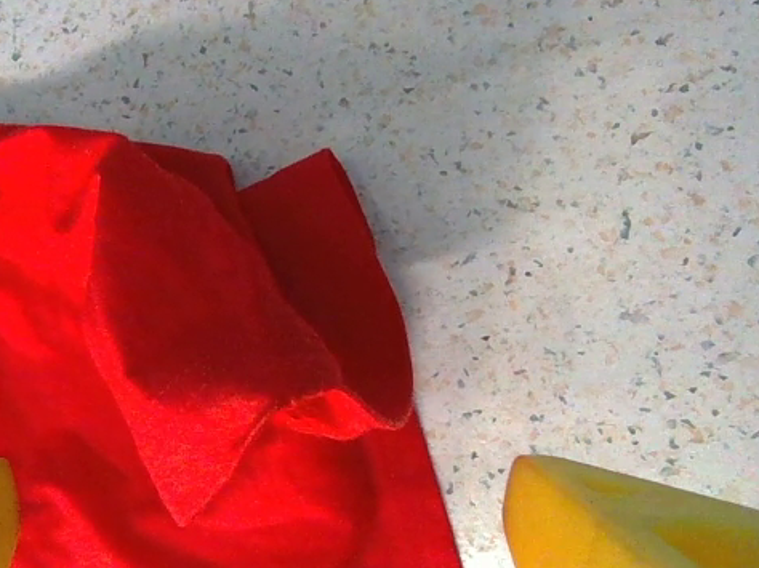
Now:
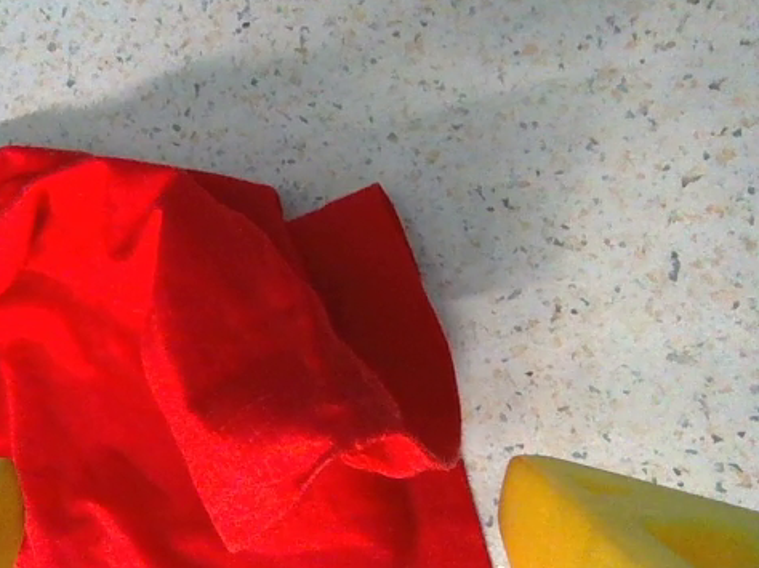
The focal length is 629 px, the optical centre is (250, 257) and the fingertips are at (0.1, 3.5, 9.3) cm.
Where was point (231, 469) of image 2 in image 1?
[171, 436]
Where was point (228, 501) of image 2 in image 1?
[171, 470]
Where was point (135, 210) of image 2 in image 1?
[75, 179]
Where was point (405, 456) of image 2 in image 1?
[348, 415]
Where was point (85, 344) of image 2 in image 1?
[38, 325]
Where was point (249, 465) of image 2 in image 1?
[188, 431]
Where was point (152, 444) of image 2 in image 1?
[109, 424]
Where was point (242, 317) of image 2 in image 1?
[182, 282]
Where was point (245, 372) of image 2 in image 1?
[184, 336]
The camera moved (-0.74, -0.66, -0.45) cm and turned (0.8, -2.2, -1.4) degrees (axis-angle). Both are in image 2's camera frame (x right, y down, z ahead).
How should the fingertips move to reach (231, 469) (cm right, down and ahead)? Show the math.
Match in image 1: (171, 436)
Lens distortion: small
Without the rotation = (171, 436) rotated by (-0.8, 2.2, 1.4) degrees = (191, 443)
Disparity in x = 191 − 231 = -40 px
Pixels from centre = 191 − 250 = -59 px
Depth = (focal length × move right − pixels from centre × move ahead) / disparity = (629 × (-0.74) − (-59) × (-0.45)) / (-40) = (-465.46 − 26.55) / (-40) = -492.01 / (-40) = 12.3 cm
Right of the camera = (x − centre x) × depth / focal length = (231 − 250) × 12.3 / 629 = -0.4 cm
Down from the camera = (y − centre y) × depth / focal length = (469 − 257) × 12.3 / 629 = 4.1 cm
Offset = (right, down, depth) − fingertips = (-0.4, 4.1, 12.3) − (0.1, 3.5, 9.3) = (-0.5, 0.6, 3.0) cm
Between the fingers? no
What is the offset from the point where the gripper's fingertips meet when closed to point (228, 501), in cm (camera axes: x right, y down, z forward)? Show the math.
Match in image 1: (171, 470)
Lens distortion: small
Without the rotation = (171, 470) rotated by (-0.8, 2.2, 1.4) degrees = (190, 477)
Disparity in x = 190 − 228 = -38 px
Pixels from centre = 190 − 250 = -60 px
Depth = (focal length × move right − pixels from centre × move ahead) / disparity = (629 × (-0.74) − (-60) × (-0.45)) / (-38) = (-465.46 − 27) / (-38) = -492.46 / (-38) = 13.0 cm
Right of the camera = (x − centre x) × depth / focal length = (228 − 250) × 13.0 / 629 = -0.5 cm
Down from the camera = (y − centre y) × depth / focal length = (501 − 257) × 13.0 / 629 = 5.0 cm
Offset = (right, down, depth) − fingertips = (-0.5, 5.0, 13.0) − (0.1, 3.5, 9.3) = (-0.6, 1.5, 3.7) cm
Between the fingers? no
